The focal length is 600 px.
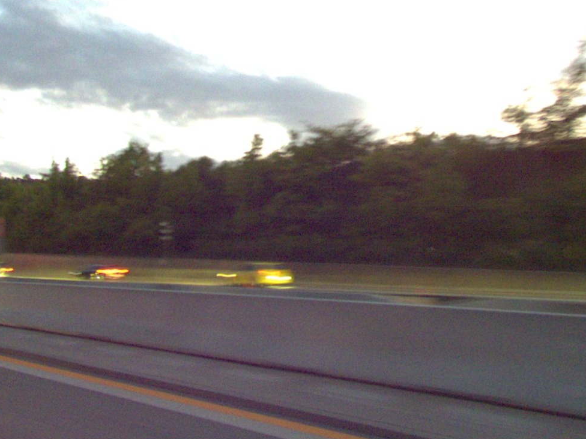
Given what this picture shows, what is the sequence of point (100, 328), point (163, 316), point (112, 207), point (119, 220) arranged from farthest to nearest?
point (112, 207) → point (119, 220) → point (100, 328) → point (163, 316)

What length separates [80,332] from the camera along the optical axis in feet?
30.8

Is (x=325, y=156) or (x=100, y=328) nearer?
(x=100, y=328)

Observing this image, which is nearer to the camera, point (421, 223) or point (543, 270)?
point (543, 270)

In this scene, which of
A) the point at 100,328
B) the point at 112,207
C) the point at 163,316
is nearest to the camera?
the point at 163,316

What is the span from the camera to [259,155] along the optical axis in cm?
5879

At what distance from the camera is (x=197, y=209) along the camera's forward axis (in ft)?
185

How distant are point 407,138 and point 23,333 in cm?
4123

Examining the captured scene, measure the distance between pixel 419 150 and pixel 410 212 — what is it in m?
5.31

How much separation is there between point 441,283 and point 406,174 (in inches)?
595

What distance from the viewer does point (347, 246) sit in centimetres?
4188

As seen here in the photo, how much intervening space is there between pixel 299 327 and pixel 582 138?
4153 cm

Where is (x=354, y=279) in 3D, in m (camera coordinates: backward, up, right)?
(-37.63, -3.64, 3.81)

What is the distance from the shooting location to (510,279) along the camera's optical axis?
1247 inches

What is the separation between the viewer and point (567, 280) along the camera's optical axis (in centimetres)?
2996

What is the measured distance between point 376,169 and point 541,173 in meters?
12.2

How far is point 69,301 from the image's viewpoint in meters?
9.99

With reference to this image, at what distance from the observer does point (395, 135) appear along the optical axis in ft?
156

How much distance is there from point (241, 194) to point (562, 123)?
2725 cm

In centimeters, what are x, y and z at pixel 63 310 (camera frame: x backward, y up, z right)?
(-1009, -154, -399)

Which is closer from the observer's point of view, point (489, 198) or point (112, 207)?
point (489, 198)

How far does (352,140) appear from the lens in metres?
54.2

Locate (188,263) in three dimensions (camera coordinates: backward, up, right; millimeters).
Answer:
(-47655, -3462, -8487)
